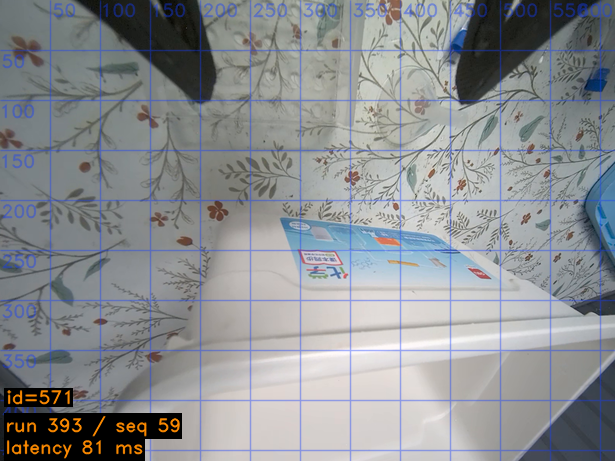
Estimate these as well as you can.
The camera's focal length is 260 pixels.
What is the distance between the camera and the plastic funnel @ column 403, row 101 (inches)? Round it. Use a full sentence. Seen from the camera, the plastic funnel @ column 403, row 101 lies at a depth of 9 inches.
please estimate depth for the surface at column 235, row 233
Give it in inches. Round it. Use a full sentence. The surface at column 235, row 233 is at a depth of 8 inches.
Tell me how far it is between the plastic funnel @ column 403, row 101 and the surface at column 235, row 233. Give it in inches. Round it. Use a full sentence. The straight-line distance between the plastic funnel @ column 403, row 101 and the surface at column 235, row 233 is 7 inches.
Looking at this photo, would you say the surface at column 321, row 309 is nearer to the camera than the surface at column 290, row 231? yes
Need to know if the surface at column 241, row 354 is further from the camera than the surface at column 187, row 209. no
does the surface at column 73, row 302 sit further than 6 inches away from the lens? yes
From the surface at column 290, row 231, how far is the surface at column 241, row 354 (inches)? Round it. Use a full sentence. From the surface at column 290, row 231 to the surface at column 241, row 354 it is 5 inches.
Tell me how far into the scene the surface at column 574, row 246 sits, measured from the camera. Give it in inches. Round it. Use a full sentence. The surface at column 574, row 246 is at a depth of 15 inches.
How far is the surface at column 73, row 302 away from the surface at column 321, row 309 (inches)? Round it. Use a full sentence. The straight-line distance between the surface at column 73, row 302 and the surface at column 321, row 309 is 10 inches.
